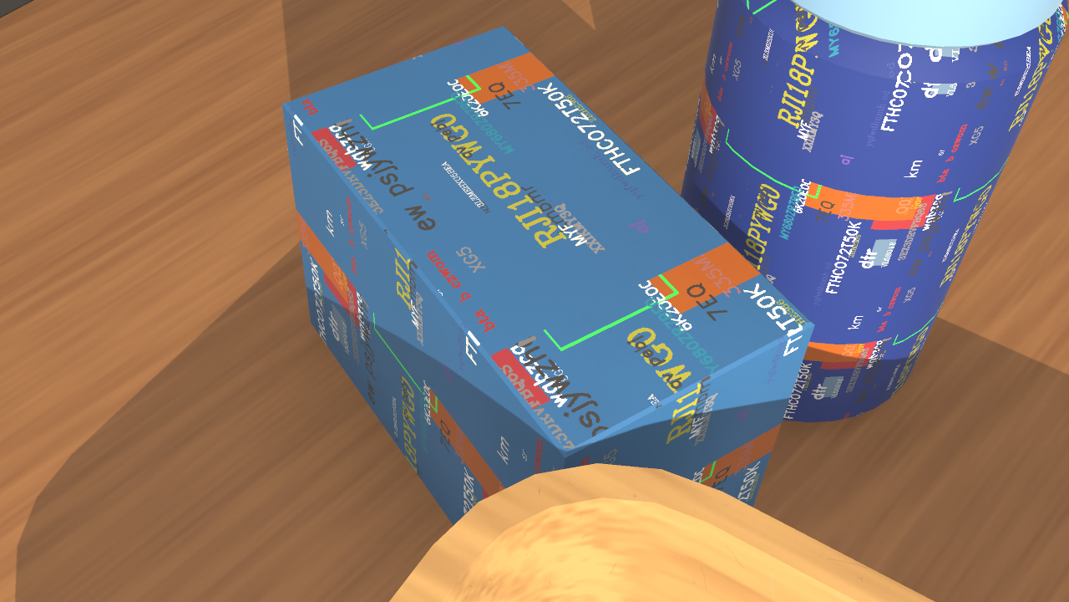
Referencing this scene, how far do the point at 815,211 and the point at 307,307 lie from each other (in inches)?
6.18

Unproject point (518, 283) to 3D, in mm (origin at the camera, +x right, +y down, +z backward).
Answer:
(-3, -4, -260)

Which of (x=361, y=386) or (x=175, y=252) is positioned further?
(x=175, y=252)

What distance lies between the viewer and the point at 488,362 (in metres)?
0.247

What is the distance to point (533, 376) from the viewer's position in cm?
24.4

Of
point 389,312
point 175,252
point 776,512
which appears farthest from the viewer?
point 175,252

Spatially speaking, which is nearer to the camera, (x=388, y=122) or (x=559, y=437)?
(x=559, y=437)

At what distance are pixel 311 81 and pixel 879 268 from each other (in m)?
0.226

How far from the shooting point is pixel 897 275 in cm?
29.3

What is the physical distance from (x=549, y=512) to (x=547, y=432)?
1.9 centimetres

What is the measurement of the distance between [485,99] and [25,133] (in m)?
0.190

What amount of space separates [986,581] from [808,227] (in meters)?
0.107

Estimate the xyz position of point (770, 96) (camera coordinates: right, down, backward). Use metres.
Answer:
(0.052, -0.045, -0.268)

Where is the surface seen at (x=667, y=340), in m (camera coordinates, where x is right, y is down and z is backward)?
(0.027, 0.008, -0.252)

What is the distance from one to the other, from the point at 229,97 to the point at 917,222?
0.813 ft

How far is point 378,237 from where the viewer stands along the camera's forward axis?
274 mm

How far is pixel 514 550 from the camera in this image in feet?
0.739

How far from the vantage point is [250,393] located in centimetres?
34.0

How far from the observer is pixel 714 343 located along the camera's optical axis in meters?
0.252

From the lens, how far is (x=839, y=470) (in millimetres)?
333

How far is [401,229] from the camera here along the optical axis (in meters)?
0.269

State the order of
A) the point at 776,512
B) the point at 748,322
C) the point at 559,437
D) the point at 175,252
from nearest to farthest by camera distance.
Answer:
the point at 559,437 → the point at 748,322 → the point at 776,512 → the point at 175,252
